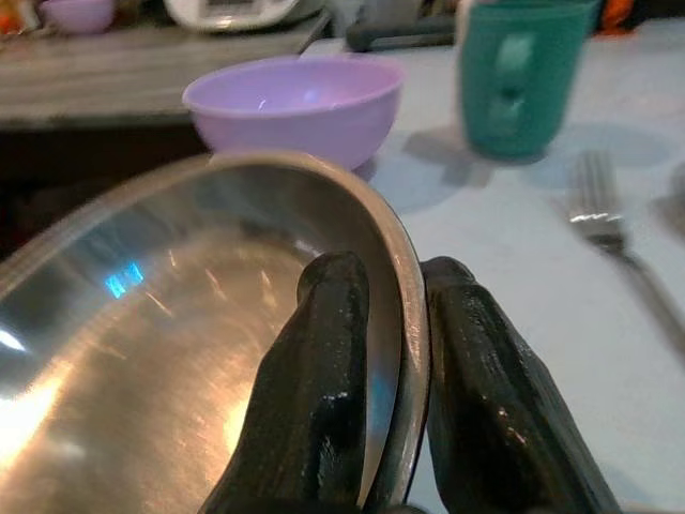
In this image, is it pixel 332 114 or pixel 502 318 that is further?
pixel 332 114

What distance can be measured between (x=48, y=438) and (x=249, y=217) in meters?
0.10

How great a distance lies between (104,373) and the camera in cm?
16.0

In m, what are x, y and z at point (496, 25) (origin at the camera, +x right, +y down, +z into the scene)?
(0.087, -0.128, 0.246)

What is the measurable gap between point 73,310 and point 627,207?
28.4cm

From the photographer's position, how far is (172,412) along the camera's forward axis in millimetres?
141

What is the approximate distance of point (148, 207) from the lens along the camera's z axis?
16.9cm

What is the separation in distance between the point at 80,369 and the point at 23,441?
0.03 m

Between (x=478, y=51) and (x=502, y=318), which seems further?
(x=478, y=51)

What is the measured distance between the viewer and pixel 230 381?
0.14 meters

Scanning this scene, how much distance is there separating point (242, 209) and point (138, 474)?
0.09 meters

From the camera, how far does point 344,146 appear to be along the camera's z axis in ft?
0.82

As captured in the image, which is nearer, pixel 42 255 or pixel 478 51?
pixel 42 255

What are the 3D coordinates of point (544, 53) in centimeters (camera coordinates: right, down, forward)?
(11.3, -11.2, 24.3)

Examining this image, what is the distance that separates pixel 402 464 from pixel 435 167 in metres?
0.26

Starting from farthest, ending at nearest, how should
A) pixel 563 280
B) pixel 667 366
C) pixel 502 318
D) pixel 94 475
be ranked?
pixel 563 280 → pixel 667 366 → pixel 94 475 → pixel 502 318

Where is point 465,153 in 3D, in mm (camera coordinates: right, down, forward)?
(89, -72, 318)

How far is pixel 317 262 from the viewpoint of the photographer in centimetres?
9.3

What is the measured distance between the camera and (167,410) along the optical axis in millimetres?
142

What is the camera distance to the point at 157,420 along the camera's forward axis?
14.1cm

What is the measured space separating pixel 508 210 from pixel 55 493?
0.24 metres

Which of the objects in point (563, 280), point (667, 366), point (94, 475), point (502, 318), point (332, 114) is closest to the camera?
point (502, 318)

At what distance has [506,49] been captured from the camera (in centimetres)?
24.3
